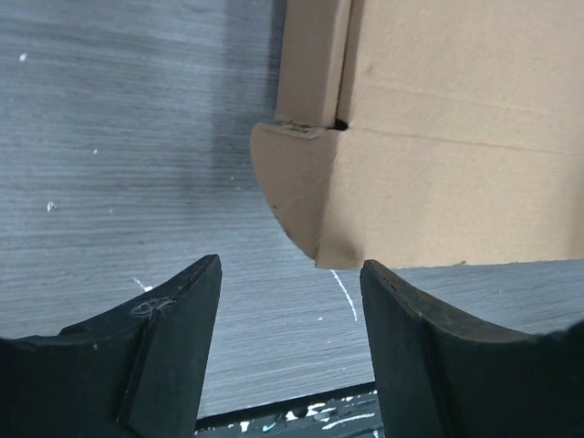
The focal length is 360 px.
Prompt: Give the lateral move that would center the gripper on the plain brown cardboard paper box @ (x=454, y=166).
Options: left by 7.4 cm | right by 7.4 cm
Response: right by 7.4 cm

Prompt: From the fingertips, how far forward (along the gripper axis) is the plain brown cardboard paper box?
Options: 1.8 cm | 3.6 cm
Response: 3.6 cm

